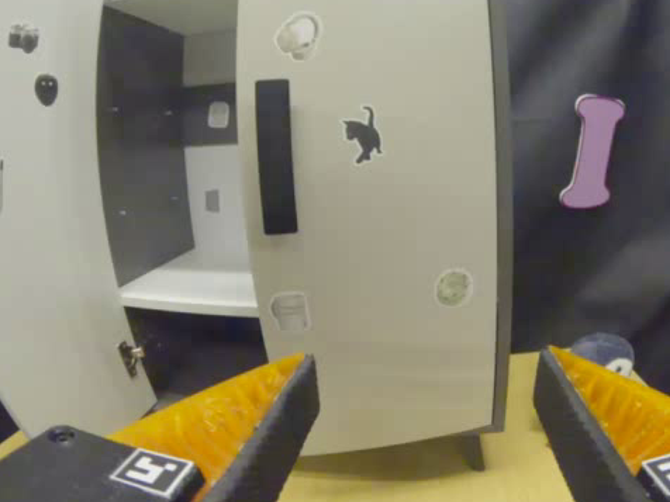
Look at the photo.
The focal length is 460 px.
> Let me know the depth of the point at (41, 118). Give it in inches.
15.7
> farther from camera: the point at (133, 450) than the point at (621, 243)?
No.
> Find the depth of the point at (282, 253). Give it in inches.
17.4
> Can you tell how far the point at (320, 270) is from the camera? Give it in inches.
17.9
> Of the point at (518, 294) and the point at (448, 425), which is a longer way from the camera?
point at (518, 294)
> Please give distance of the point at (320, 270) from the point at (518, 294). Give it in inches.
30.1
